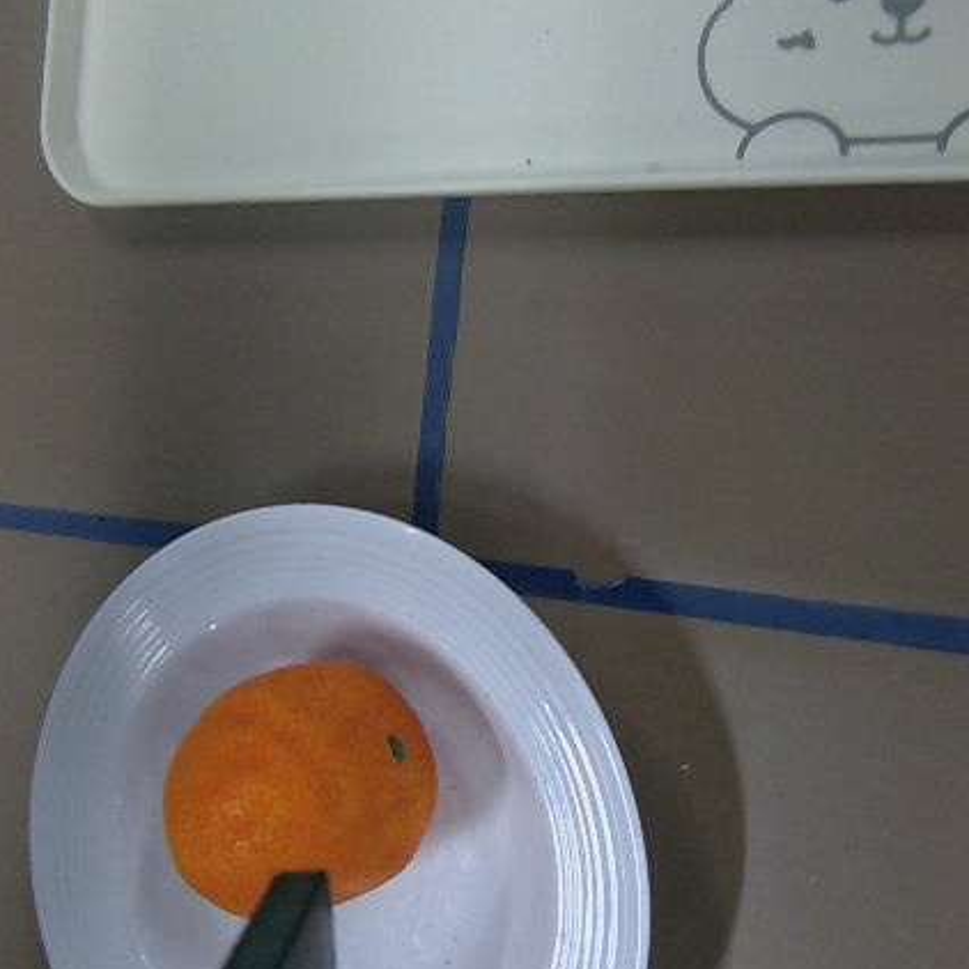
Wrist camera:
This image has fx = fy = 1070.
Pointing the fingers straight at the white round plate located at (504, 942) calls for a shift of thirty-three millimetres left and ninety-three millimetres down.
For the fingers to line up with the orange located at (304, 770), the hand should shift eighty-four millimetres left.
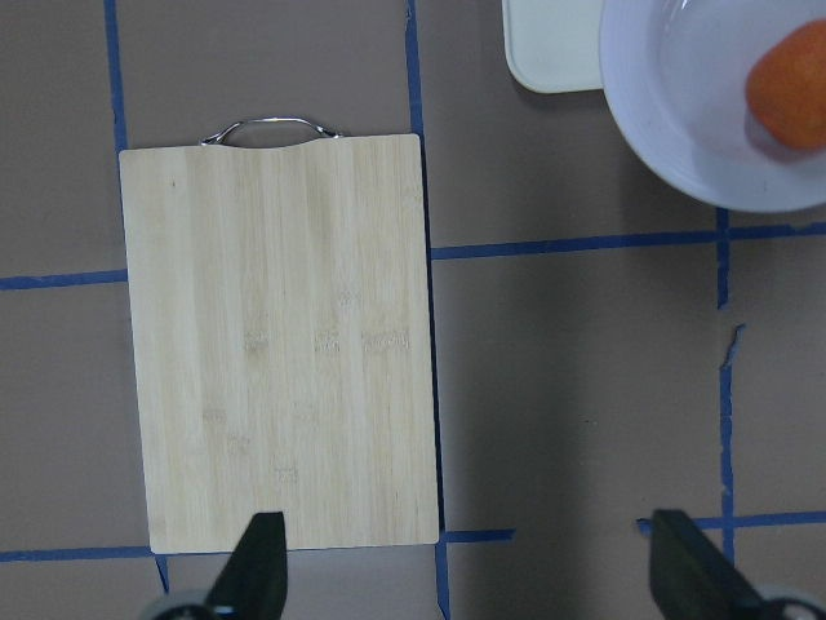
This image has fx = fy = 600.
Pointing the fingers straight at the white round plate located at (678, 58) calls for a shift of one hundred fifty-eight millimetres right and one hundred ninety-six millimetres up.
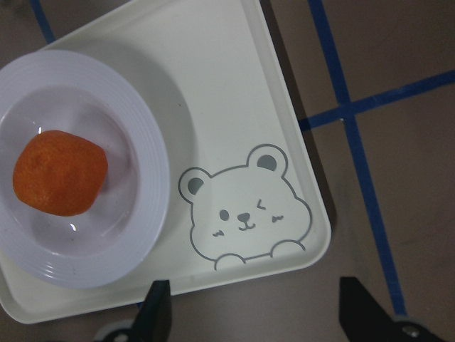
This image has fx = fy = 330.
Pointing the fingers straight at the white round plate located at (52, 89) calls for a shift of one hundred sixty-nine millimetres left and one hundred fifteen millimetres up.
